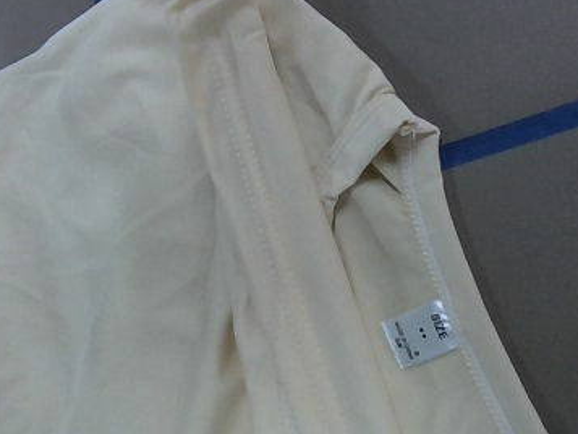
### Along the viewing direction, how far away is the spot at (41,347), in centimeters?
About 36.9 centimeters

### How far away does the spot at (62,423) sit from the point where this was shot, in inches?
About 14.2 inches

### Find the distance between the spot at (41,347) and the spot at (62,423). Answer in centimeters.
About 3.8 centimeters

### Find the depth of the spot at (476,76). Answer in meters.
About 0.294 meters

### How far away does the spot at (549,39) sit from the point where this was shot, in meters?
About 0.284 meters

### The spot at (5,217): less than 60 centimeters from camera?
Yes

